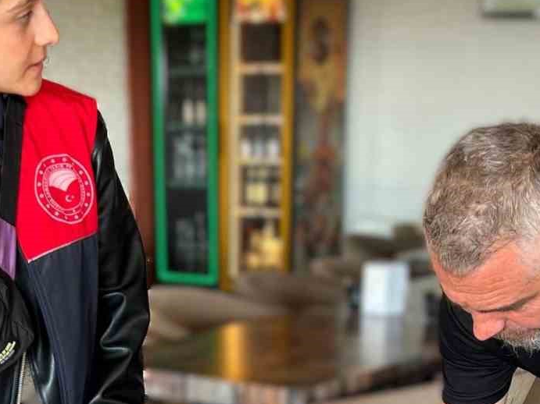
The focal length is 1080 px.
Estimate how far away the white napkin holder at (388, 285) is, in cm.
428.5
